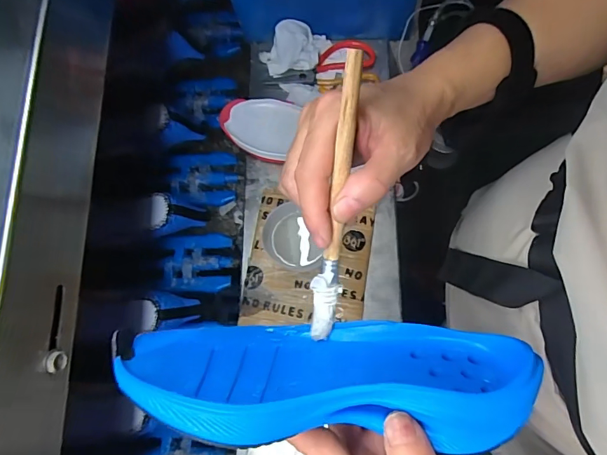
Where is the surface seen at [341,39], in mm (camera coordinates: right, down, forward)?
(68, -334, 753)

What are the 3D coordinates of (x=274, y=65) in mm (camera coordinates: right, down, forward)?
(-48, -281, 748)

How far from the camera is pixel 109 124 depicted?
0.723 meters

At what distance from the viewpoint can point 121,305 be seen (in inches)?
24.77

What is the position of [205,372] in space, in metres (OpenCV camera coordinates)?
(-0.057, 0.085, 0.259)

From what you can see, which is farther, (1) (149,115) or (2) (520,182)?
(1) (149,115)

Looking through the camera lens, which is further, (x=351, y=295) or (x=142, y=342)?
(x=351, y=295)

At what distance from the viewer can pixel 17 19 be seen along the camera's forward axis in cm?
32.5

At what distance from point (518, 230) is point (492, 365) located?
0.112m

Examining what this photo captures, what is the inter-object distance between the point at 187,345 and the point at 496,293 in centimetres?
21.4

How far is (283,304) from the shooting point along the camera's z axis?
0.633 metres

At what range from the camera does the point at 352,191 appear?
0.248 metres

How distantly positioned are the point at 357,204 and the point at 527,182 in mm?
191

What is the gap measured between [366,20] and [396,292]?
0.463m

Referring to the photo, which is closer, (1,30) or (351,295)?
(1,30)

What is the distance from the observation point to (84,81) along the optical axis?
687 millimetres

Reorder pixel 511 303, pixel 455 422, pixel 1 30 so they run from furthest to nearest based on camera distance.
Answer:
pixel 1 30 > pixel 511 303 > pixel 455 422

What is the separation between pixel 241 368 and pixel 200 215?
0.453 m

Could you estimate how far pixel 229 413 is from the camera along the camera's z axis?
0.730ft

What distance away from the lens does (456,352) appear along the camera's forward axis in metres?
0.275

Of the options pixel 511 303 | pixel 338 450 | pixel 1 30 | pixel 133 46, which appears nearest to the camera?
pixel 338 450

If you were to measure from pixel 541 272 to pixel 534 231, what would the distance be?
1.35 inches

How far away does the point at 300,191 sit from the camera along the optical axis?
0.829 feet
